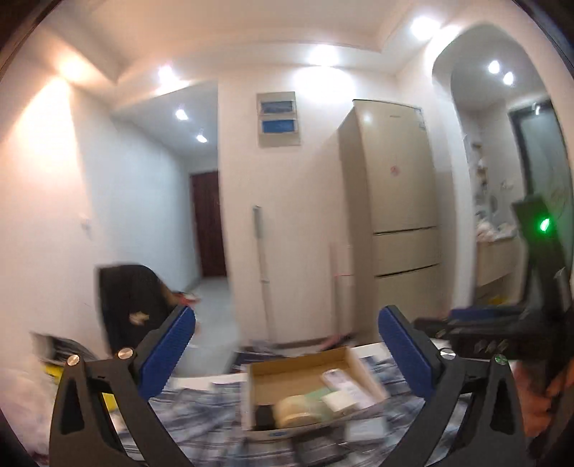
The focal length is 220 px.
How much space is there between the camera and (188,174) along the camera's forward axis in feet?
13.376

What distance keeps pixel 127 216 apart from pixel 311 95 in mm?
2277

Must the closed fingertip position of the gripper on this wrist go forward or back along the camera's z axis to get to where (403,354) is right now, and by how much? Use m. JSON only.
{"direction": "back", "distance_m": 0.053}

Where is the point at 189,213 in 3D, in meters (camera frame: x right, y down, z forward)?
(-1.958, -0.579, 4.099)

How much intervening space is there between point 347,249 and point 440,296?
812 millimetres

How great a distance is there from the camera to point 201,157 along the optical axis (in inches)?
158.95

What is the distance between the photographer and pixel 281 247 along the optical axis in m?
1.649

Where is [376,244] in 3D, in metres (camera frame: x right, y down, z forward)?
(0.508, 0.013, 1.190)

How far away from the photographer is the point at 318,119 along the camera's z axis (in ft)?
5.173

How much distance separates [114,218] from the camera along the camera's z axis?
176.3cm

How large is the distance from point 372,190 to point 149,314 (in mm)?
1545

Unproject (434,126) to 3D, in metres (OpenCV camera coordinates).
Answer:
(1.191, -0.935, 1.296)

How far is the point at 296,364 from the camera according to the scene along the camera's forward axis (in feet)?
1.433

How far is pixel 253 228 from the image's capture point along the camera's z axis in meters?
1.629

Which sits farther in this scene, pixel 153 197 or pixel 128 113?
pixel 153 197

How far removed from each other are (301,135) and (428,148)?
0.958 meters

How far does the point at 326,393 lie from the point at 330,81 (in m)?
2.115

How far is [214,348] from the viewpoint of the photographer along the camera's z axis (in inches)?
70.41

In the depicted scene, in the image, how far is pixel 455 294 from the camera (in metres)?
1.336

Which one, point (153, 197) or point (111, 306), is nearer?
point (111, 306)

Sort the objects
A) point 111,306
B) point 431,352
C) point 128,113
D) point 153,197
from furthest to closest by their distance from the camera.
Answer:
point 153,197
point 128,113
point 111,306
point 431,352

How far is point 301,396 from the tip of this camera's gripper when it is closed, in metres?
0.262

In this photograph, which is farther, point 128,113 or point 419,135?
point 128,113

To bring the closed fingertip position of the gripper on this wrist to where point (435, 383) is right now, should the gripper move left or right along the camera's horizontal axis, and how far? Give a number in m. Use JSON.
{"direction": "right", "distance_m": 0.053}

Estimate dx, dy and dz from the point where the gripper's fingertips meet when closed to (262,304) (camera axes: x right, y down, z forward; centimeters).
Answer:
(-19.4, 45.2, 154.2)

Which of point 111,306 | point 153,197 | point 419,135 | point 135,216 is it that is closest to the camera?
point 111,306

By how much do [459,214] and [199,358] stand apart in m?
2.415
